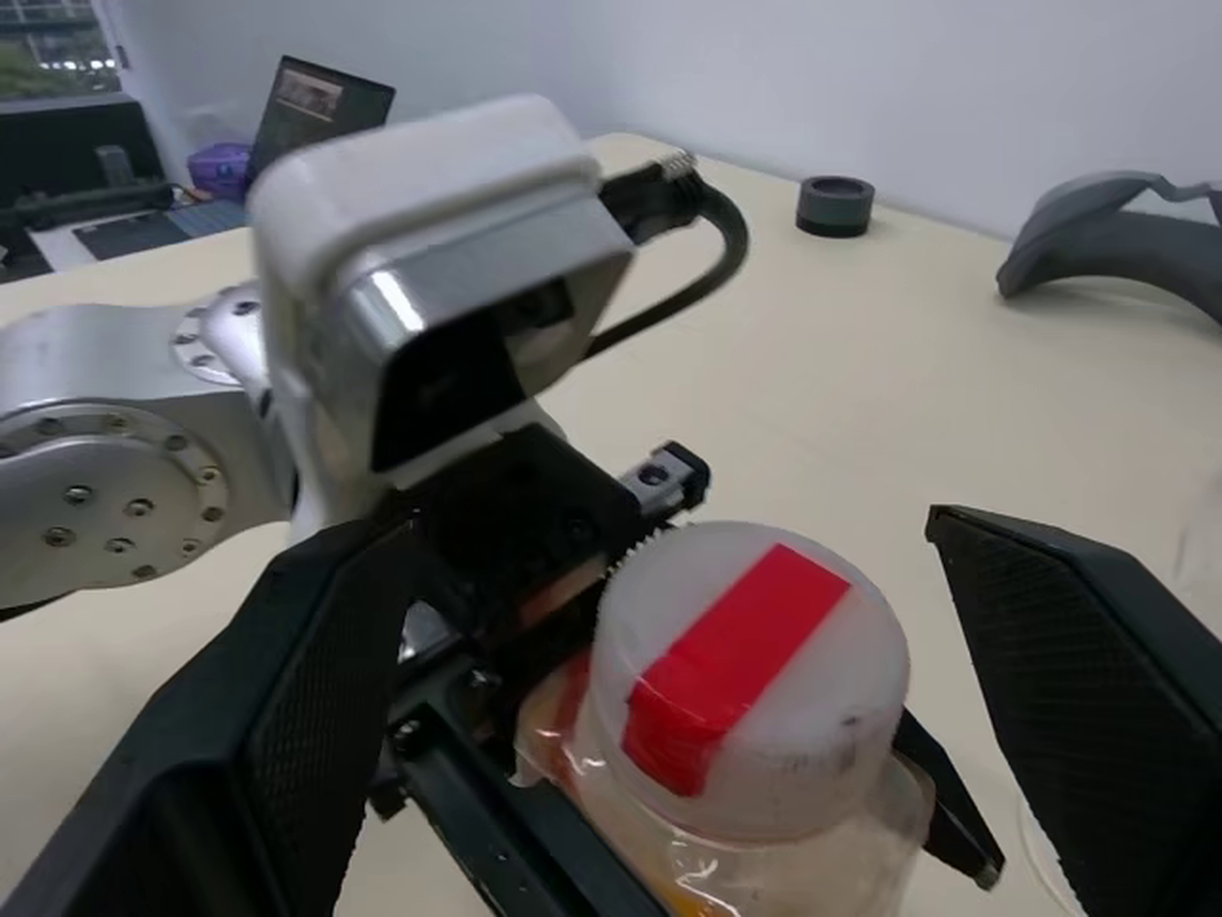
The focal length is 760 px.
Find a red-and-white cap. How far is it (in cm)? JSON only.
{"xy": [747, 673], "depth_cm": 9.0}
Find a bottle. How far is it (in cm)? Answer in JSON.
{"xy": [736, 717], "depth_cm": 8.5}
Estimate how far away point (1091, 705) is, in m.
0.069
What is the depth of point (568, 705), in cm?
12.1
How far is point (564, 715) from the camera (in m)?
0.119
